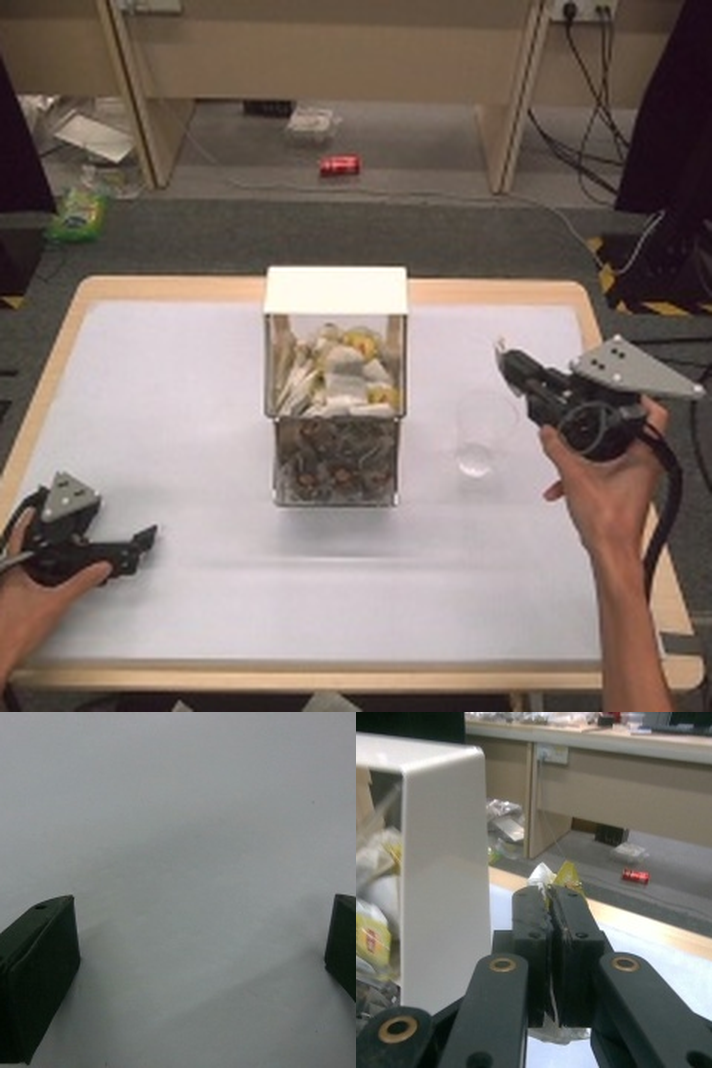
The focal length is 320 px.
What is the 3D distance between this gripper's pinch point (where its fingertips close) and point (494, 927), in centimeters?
33.2

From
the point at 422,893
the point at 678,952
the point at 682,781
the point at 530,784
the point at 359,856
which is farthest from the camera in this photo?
the point at 530,784

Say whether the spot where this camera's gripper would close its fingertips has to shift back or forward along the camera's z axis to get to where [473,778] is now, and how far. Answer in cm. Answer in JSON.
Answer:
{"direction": "forward", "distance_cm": 8.2}

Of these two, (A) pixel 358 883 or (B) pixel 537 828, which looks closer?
(A) pixel 358 883

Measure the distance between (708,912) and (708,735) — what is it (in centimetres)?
79.3

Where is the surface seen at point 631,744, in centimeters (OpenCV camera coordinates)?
(40.2, -60.9, 136.4)

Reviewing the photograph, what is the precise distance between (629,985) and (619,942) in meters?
0.374

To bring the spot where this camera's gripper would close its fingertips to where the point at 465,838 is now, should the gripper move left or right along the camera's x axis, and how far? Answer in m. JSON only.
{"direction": "left", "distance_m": 0.046}

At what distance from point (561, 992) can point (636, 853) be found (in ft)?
6.647

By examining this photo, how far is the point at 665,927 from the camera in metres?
0.485

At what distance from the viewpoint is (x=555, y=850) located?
2027mm

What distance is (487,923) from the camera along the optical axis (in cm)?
26.4

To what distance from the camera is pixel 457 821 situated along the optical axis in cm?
19.2

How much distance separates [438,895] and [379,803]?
0.423ft

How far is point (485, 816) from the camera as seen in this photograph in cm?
21.7

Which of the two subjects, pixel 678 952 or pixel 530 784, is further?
pixel 530 784

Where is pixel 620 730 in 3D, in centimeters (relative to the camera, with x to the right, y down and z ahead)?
(38.9, -71.9, 147.2)

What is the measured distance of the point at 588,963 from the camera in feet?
0.257

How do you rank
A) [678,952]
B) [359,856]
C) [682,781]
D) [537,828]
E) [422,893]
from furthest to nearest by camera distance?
1. [537,828]
2. [682,781]
3. [678,952]
4. [359,856]
5. [422,893]

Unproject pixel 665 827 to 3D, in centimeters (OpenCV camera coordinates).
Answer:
(58.6, -28.3, 148.1)

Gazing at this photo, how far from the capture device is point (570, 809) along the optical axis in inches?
65.35

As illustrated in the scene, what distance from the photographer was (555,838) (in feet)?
6.959

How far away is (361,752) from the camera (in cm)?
18.3

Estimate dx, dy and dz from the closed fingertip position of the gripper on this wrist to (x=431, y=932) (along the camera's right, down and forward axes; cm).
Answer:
(-6.7, 2.0, 8.8)

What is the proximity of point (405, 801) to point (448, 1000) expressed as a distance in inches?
6.19

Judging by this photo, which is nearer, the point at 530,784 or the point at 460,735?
the point at 460,735

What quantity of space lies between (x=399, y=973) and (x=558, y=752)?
59.93 inches
